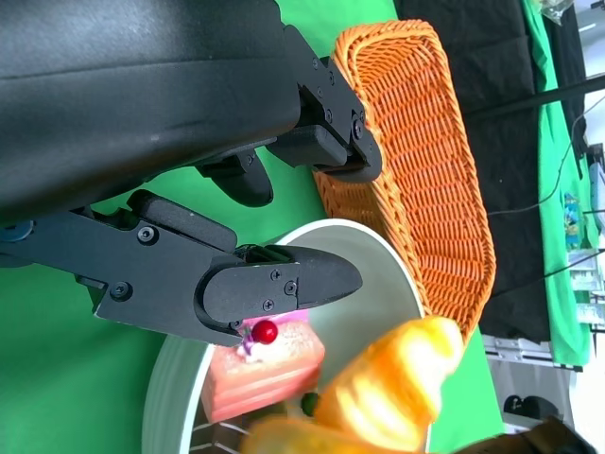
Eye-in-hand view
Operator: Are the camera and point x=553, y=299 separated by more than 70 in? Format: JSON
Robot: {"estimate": false}
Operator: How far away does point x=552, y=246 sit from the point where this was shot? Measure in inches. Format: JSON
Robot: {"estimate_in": 33.3}
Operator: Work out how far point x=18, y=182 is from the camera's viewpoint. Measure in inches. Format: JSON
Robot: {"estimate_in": 2.4}
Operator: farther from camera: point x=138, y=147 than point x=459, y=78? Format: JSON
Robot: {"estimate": false}
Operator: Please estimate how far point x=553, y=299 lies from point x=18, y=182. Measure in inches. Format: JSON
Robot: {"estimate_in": 41.6}
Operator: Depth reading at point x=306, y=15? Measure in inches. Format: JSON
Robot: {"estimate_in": 13.9}
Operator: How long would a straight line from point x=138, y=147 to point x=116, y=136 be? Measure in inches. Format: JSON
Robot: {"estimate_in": 0.2}
